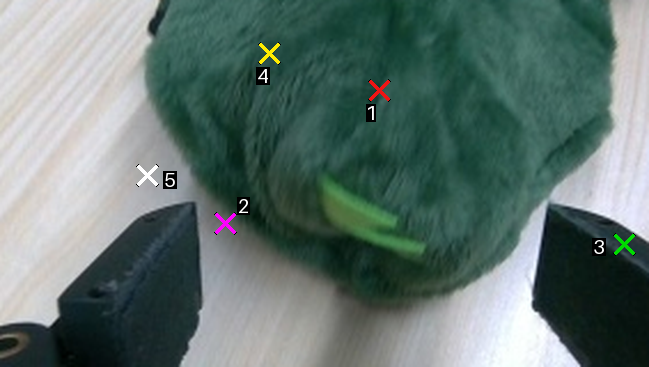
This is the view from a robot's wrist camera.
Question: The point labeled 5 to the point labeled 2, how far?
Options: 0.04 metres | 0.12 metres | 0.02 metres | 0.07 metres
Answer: 0.04 metres

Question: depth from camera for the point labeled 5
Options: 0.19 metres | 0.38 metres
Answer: 0.19 metres

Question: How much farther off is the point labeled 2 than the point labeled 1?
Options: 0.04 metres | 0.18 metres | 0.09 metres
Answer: 0.04 metres

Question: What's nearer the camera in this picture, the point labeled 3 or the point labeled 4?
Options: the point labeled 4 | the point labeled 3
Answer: the point labeled 3

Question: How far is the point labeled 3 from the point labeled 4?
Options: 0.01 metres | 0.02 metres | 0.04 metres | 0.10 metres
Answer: 0.10 metres

